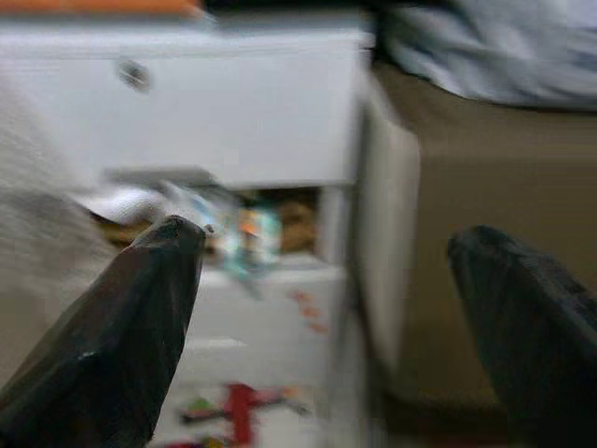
Given the surface at (257, 38) and the surface at (144, 252), return the one farther from the camera.
surface at (257, 38)
depth from camera for the surface at (418, 55)
Report lengths in centimeters.
35.8
If I'm looking through this camera, how far away is the surface at (72, 160)? Report lengths in centimeters.
37.3
The surface at (34, 31) closer than the surface at (348, 206)? Write 1 for yes and 0 for no.
1
